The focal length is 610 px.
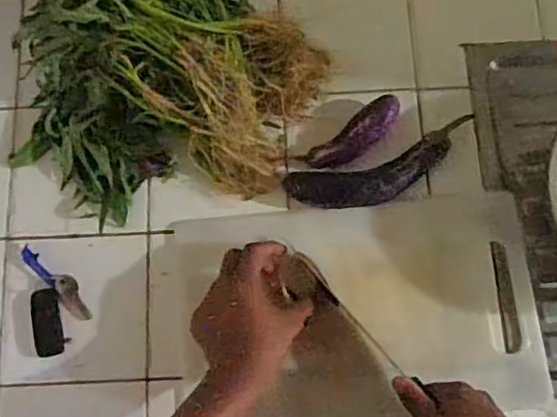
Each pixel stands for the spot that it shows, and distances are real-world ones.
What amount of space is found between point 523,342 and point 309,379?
0.224 metres

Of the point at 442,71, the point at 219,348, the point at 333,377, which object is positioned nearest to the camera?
the point at 219,348

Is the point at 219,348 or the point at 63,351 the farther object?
the point at 63,351

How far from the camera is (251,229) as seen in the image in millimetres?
672

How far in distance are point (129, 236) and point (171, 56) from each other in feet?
0.645

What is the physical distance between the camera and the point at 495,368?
0.627 m

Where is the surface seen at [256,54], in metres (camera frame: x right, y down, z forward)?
(-0.024, -0.163, 0.648)

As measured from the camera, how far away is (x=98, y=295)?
64.8 cm

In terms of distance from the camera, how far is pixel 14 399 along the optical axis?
24.37 inches

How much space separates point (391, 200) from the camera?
67.4 cm

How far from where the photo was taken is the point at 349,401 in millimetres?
625

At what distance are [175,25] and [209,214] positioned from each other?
201mm

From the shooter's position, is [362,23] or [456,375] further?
[362,23]

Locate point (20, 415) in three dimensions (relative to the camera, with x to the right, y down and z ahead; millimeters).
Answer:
(-262, 210, 616)

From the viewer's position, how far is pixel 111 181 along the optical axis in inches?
26.15

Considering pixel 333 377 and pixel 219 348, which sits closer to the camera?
pixel 219 348

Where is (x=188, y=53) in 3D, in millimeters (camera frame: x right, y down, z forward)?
(-91, -155, 612)

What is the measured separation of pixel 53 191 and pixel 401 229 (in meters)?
0.388

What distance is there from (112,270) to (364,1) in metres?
0.436

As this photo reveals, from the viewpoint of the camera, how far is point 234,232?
671 millimetres

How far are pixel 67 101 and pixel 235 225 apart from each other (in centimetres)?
22.8

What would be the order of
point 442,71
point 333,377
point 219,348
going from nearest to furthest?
point 219,348, point 333,377, point 442,71

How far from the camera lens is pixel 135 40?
610 millimetres
